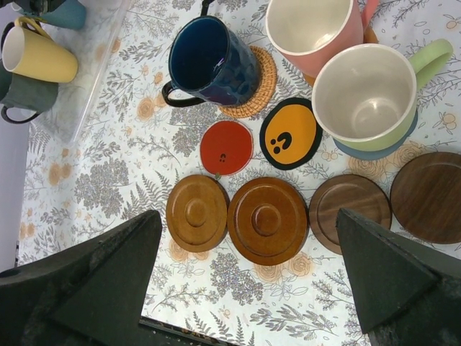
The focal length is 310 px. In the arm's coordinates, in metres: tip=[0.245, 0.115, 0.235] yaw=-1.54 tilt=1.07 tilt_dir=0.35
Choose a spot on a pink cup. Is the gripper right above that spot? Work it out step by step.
Pink cup: at (313, 28)
Spot straight below the gripper: (352, 211)
Error right in the picture ≈ -0.027 m
Error up in the picture ≈ 0.206 m
Picture right, in the arm's axes = (cos(yaw), sin(yaw)) = (cos(-1.54), sin(-1.54)) = (0.031, -1.000)
Picture up, in the arm's axes = (-sin(yaw), cos(yaw)) = (1.000, 0.031)
Move = error right · picture right + error up · picture up = -0.027 · (0.031, -1.000) + 0.206 · (1.000, 0.031) = (0.205, 0.033) m
Goal = tip + move = (0.245, 0.115) + (0.205, 0.033) = (0.450, 0.148) m
Length of the move = √(0.205² + 0.033²) = 0.208 m
Lined up (within 0.02 m)? 0.208 ≥ 0.02, so no
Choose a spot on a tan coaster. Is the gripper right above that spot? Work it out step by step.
Tan coaster: at (239, 112)
Spot straight below the gripper: (352, 211)
Error right in the picture ≈ -0.143 m
Error up in the picture ≈ 0.135 m
Picture right, in the arm's axes = (cos(yaw), sin(yaw)) = (cos(-1.54), sin(-1.54)) = (0.031, -1.000)
Picture up, in the arm's axes = (-sin(yaw), cos(yaw)) = (1.000, 0.031)
Move = error right · picture right + error up · picture up = -0.143 · (0.031, -1.000) + 0.135 · (1.000, 0.031) = (0.131, 0.147) m
Goal = tip + move = (0.245, 0.115) + (0.131, 0.147) = (0.376, 0.262) m
Length of the move = √(0.131² + 0.147²) = 0.197 m
Lined up (within 0.02 m)? 0.197 ≥ 0.02, so no
